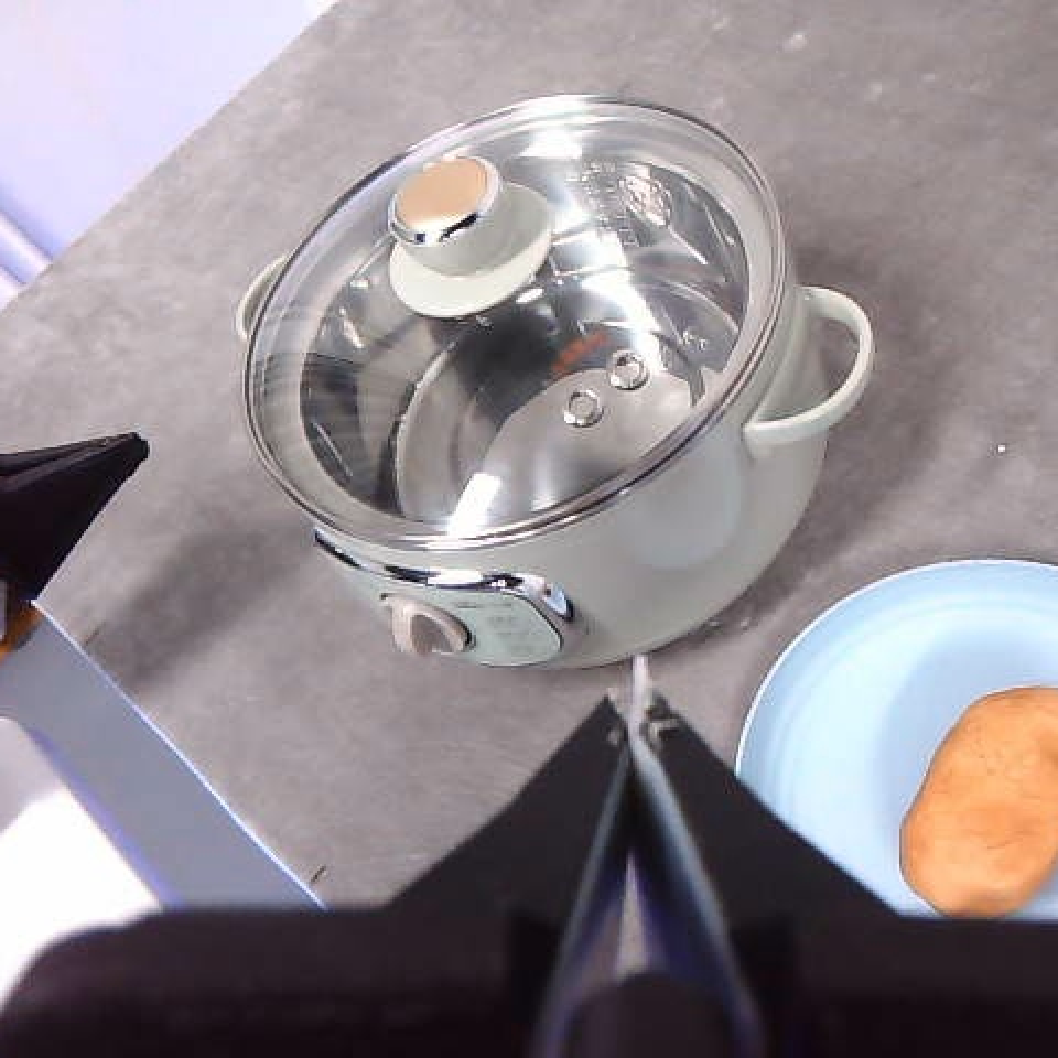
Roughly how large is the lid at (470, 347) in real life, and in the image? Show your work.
Actual span ≈ 23.3 cm
Edges: (272, 469), (755, 173)
Span in pixels = √((755 − 272)² + (469 − 173)²) = 566 px
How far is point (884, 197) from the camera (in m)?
0.572
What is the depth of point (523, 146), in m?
0.469
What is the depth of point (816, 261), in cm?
56.2
